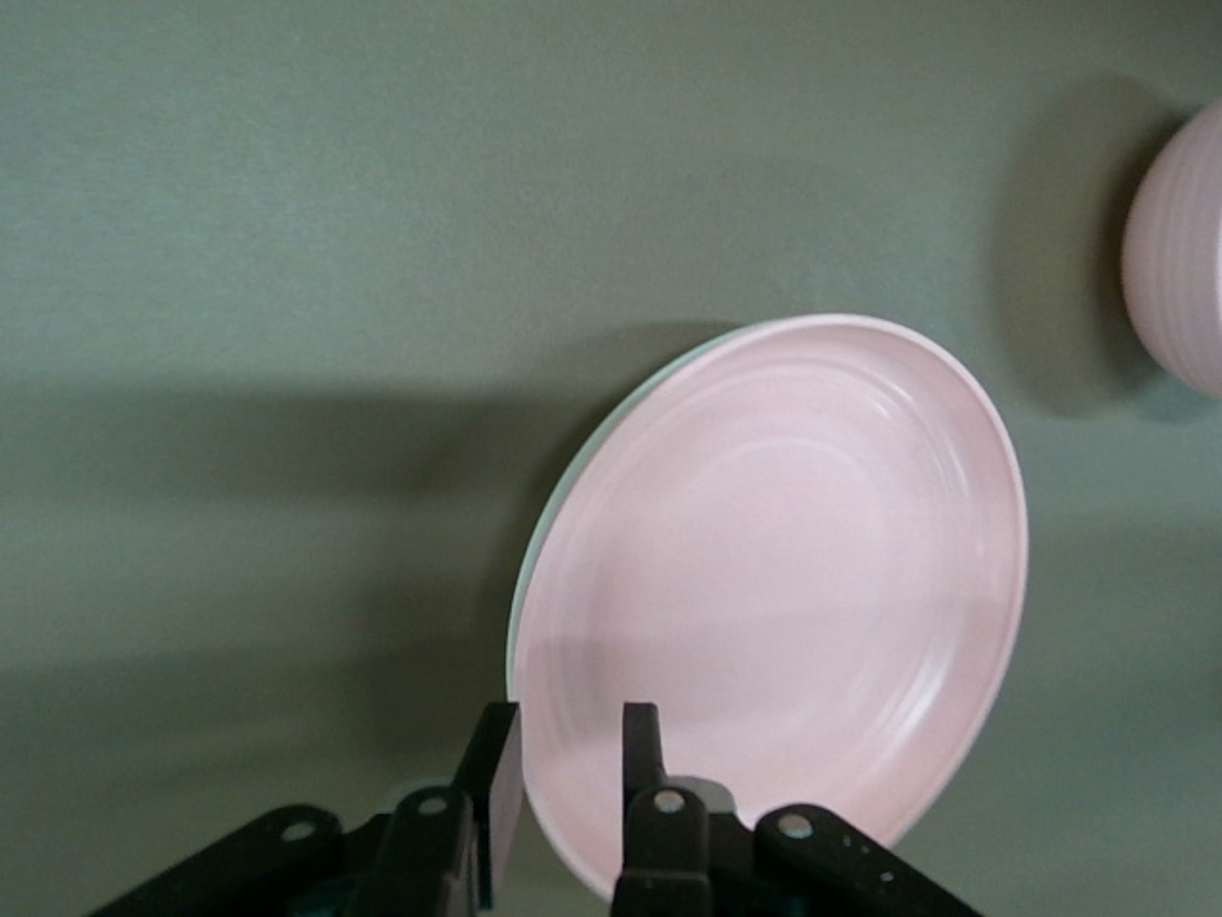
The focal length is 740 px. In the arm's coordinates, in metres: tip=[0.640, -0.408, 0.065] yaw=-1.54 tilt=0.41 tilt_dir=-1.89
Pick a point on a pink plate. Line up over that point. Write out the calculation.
Pink plate: pixel (778, 554)
Going straight down, the gripper lands at: (513, 653)
Offset right in the picture ≈ 0.096 m
Offset up in the picture ≈ 0.010 m
Picture right, in the arm's axes = (cos(yaw), sin(yaw)) = (cos(-1.54), sin(-1.54)) = (0.031, -1.000)
Picture up, in the arm's axes = (-sin(yaw), cos(yaw)) = (1.000, 0.031)
Move = offset right × picture right + offset up × picture up = 0.096 × (0.031, -1.000) + 0.010 × (1.000, 0.031) = (0.013, -0.096) m
New position = tip + move = (0.640, -0.408) + (0.013, -0.096) = (0.653, -0.504) m
Distance to move = √(0.013² + (-0.096)²) = 0.097 m
Lined up before the move (within 0.02 m)? 0.097 ≥ 0.02, so no
